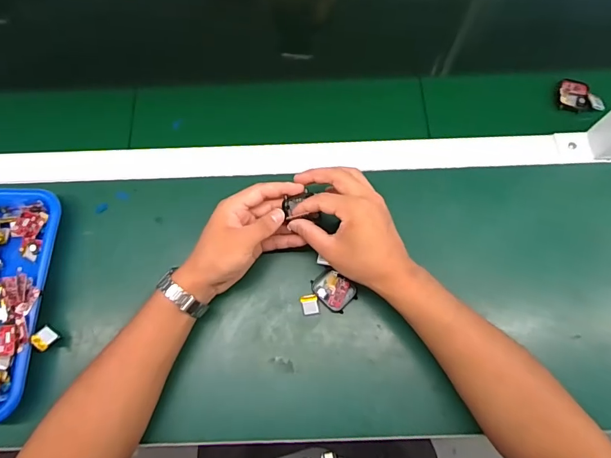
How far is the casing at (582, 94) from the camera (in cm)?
53.0
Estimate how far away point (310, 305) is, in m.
0.45
